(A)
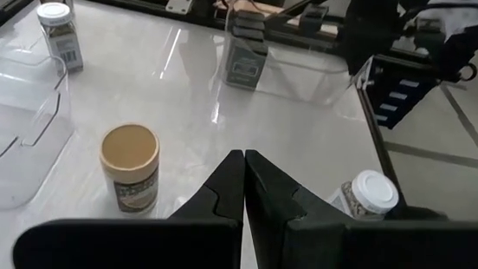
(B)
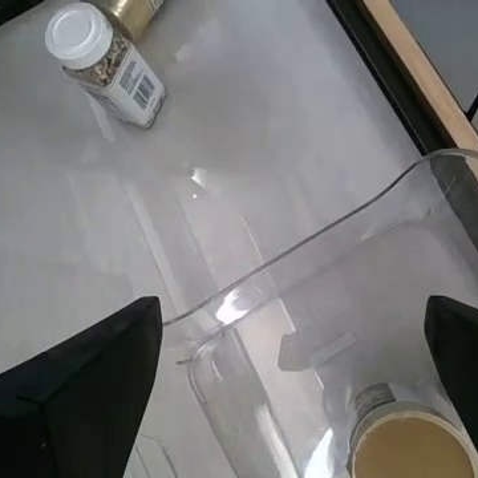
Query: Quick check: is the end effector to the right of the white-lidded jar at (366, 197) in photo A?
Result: No
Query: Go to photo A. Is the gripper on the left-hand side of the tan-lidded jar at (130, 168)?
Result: No
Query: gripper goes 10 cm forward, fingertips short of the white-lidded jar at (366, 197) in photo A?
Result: Yes
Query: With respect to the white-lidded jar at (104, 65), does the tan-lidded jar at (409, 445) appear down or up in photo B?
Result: Down
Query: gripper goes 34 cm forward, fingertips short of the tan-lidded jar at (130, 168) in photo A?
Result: No
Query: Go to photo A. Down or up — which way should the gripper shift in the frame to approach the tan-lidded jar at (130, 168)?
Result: Down
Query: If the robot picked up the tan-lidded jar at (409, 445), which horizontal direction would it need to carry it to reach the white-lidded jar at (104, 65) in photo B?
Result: Left
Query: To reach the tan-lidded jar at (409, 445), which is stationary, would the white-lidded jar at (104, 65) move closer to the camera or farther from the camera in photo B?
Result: Closer
